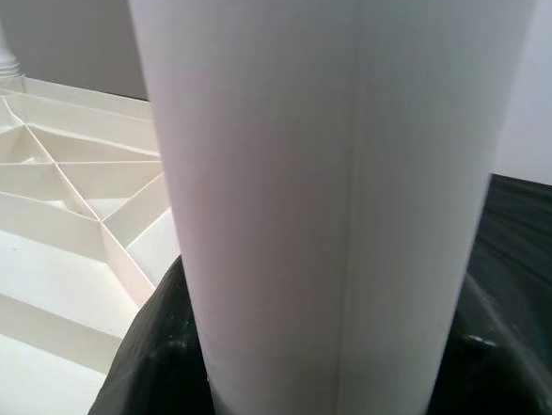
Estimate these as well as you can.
> Is the point at (x=143, y=311) more in the foreground than the point at (x=428, y=35)?
No
> Report the point-to-point distance between the leg at (x=346, y=176) and the point at (x=396, y=92). A rough figure will do. Use a full sentence.
The distance of the leg at (x=346, y=176) from the point at (x=396, y=92) is about 12 millimeters.
> If I'm looking through this camera, how far away is the point at (x=370, y=287)? A rough figure will do. Use a full sentence.
From the look of it, the point at (x=370, y=287) is 56 millimeters from the camera.
> camera to the leg at (x=346, y=176) distance pls
A rough figure will do. Use a full sentence.
Relative to the camera, the leg at (x=346, y=176) sits at a depth of 49 millimeters.
> What is the distance between the camera and the point at (x=373, y=181)? A rough figure will do. Use a full sentence.
The z-distance from the camera to the point at (x=373, y=181) is 50 millimeters.
> What's the camera's distance to the point at (x=173, y=33)? A rough figure will do. Use a full sentence.
The image puts the point at (x=173, y=33) at a depth of 49 millimeters.
> how far apart the point at (x=370, y=287) and the point at (x=428, y=35)
A rough figure will do. Use a full sentence.
The estimated distance from the point at (x=428, y=35) to the point at (x=370, y=287) is 34 millimeters.
